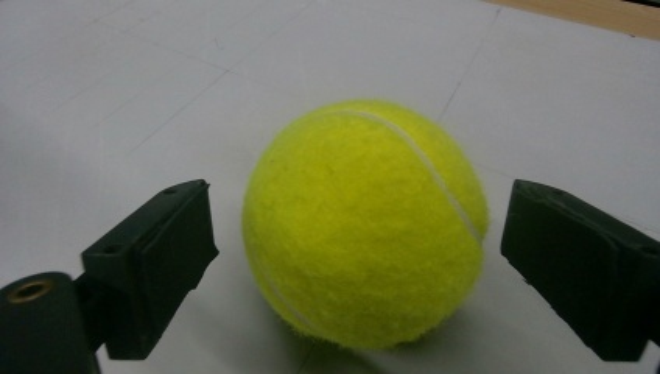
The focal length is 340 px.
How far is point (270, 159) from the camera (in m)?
0.082
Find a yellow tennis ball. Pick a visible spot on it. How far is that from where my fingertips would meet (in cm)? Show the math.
Where the fingertips would meet: at (356, 206), depth ≈ 11.2 cm
Yellow tennis ball: at (363, 223), depth ≈ 6.7 cm
Forward = object depth − fingertip depth = 6.7 − 11.2 = -4.5 cm
Right of the fingertips ≈ -0.2 cm
Down from the fingertips ≈ 0.1 cm
Straight-line distance = √(forward² + right² + down²) = √((-4.5)² + (-0.2)² + 0.1²) = 4.5 cm
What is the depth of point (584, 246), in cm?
6.9
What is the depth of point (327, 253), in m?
0.067
